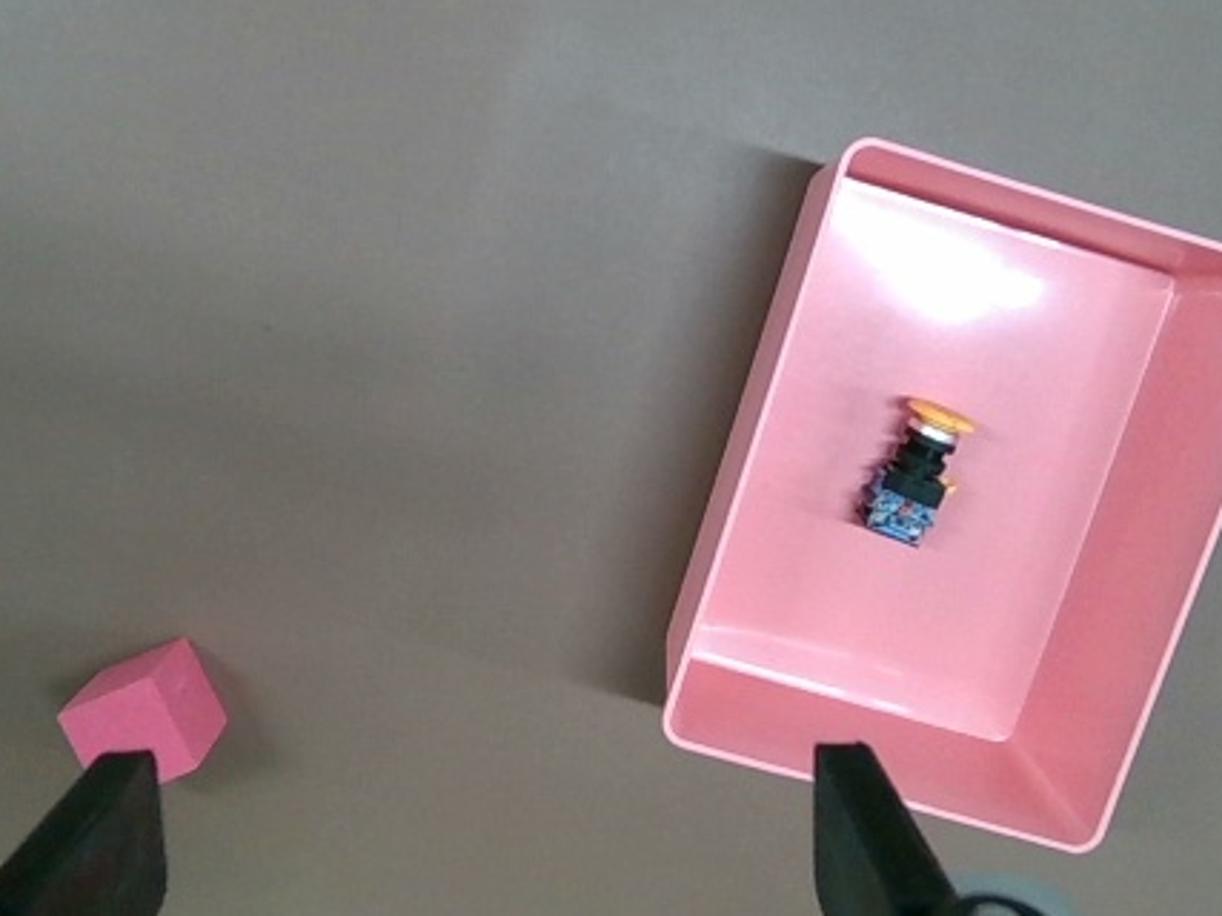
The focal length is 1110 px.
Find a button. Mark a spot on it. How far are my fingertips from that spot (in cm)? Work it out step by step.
Where the fingertips would meet: at (489, 762), depth: about 16.4 cm
Button: at (917, 470), depth: about 61.9 cm
Forward = object depth - fingertip depth = 61.9 - 16.4 = 45.5 cm
Right of the fingertips: about 20.9 cm
Down from the fingertips: about 0.3 cm
Distance = sqrt(forward^2 + right^2 + down^2) = sqrt(45.5^2 + 20.9^2 + 0.3^2) = 50.1 cm
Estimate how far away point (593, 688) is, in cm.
66.8
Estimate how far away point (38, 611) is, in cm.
66.5
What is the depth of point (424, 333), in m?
0.641
